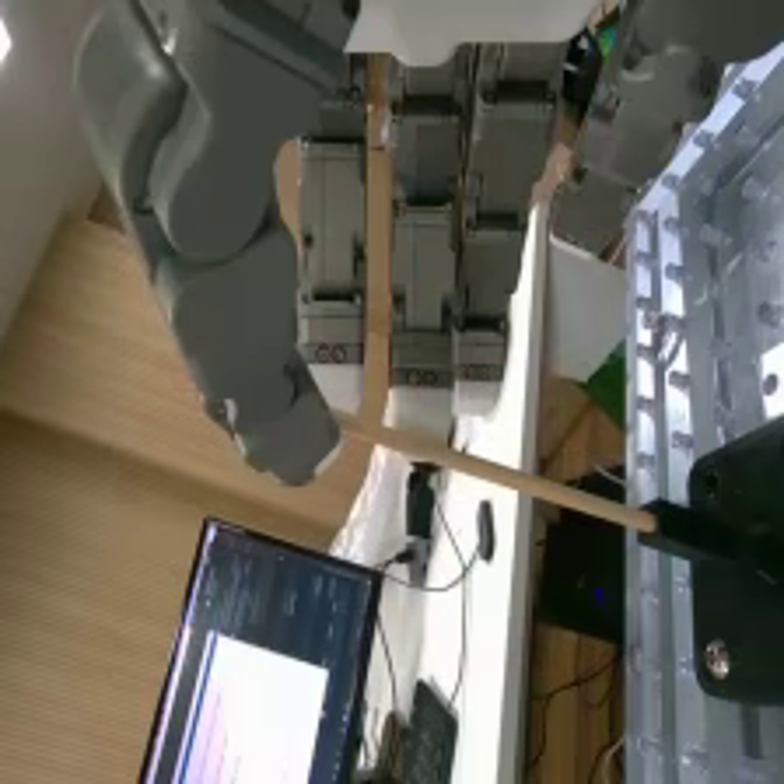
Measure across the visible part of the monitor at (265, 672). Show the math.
Physical span ≈ 31.4 cm
Opposite edges: (177, 650), (361, 697)
Span in the image = √((361 − 177)² + (697 − 650)²) = 190 px
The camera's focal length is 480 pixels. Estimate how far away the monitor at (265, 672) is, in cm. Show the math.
Distance from the camera = focal length × physical span / span in the image = 480 × 31.4 / 190 = 79.3 cm
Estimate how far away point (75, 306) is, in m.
2.56
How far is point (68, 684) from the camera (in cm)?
220.0
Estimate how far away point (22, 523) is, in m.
2.33
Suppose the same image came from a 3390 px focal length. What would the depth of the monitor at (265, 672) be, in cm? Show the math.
Distance from the camera = focal length × physical span / span in the image = 3390 × 31.4 / 190 = 560.2 cm
